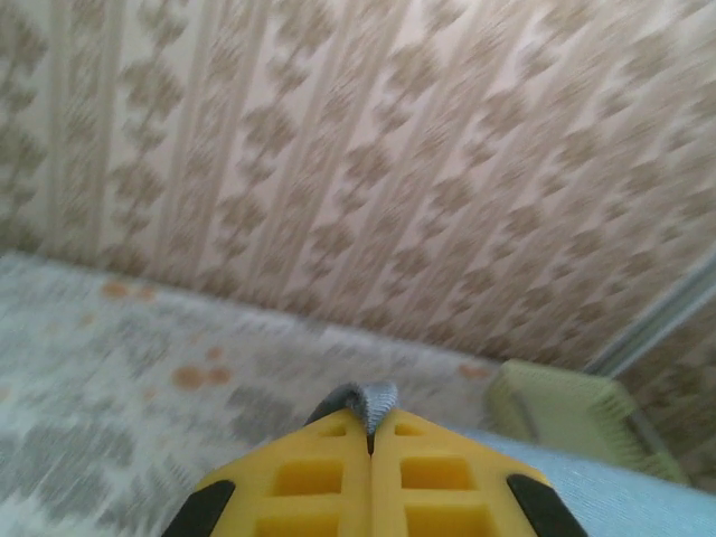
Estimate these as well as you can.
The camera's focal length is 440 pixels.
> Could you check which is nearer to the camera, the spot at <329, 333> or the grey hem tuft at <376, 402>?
Weighing the spot at <329, 333> against the grey hem tuft at <376, 402> for camera distance, the nearer is the grey hem tuft at <376, 402>.
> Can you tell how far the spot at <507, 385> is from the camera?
The spot at <507, 385> lies at roughly 74.2 cm from the camera.
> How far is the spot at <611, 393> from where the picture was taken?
The spot at <611, 393> sits 85.6 cm from the camera.
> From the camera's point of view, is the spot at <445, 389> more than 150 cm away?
no
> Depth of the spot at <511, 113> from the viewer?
The z-distance from the camera to the spot at <511, 113> is 58.8 cm.
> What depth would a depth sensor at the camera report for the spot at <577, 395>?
The estimated depth of the spot at <577, 395> from the camera is 85.9 cm.
